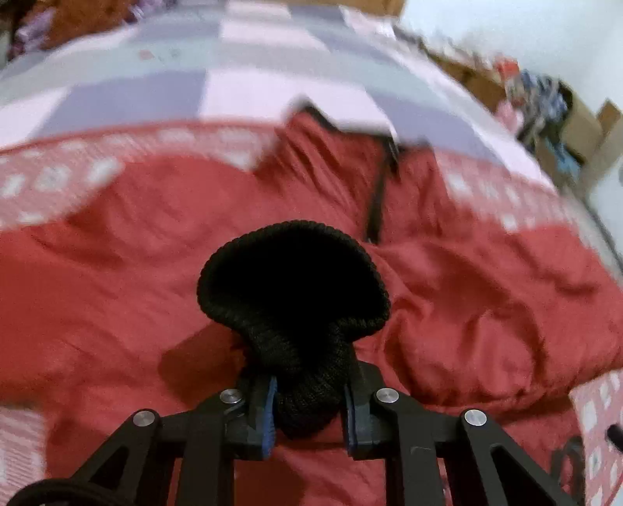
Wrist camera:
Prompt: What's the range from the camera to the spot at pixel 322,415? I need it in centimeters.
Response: Depth: 8.3 centimeters.

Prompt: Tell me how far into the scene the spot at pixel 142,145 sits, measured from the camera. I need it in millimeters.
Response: It's 190 millimeters away.

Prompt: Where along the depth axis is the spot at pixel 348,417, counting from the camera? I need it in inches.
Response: The camera is 2.6 inches from the spot at pixel 348,417.

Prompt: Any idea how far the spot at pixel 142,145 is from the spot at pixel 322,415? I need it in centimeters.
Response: Somewhere around 26.6 centimeters.

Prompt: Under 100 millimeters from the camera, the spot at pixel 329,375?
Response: Yes.

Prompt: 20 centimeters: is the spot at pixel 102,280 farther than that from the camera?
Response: No.

